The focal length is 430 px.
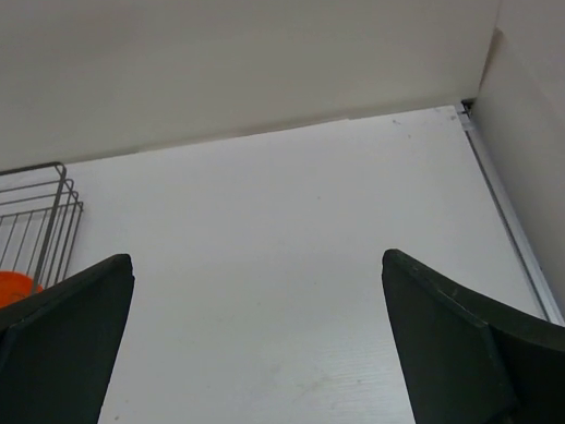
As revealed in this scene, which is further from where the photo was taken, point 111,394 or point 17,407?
point 111,394

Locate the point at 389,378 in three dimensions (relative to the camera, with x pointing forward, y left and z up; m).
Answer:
(0.545, -0.134, -0.209)

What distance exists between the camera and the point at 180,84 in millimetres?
714

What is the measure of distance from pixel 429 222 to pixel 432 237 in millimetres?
25

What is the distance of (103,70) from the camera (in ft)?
2.24

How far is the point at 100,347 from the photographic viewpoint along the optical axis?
11.9cm

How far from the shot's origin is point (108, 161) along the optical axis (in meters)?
0.84

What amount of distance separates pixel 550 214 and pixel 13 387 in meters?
0.65

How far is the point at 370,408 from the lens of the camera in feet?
1.74

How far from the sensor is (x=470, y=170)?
0.70 metres

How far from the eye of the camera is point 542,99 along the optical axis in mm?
552

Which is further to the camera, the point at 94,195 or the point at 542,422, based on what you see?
the point at 94,195

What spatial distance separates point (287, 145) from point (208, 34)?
0.797 feet

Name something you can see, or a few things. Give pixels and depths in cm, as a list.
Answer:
- rack (13, 193): 83.4 cm

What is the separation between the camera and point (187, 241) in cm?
71.0

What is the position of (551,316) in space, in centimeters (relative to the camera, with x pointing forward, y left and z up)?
(56.0, -34.6, -13.4)

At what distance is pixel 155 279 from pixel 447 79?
1.923 ft

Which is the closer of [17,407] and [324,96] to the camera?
[17,407]
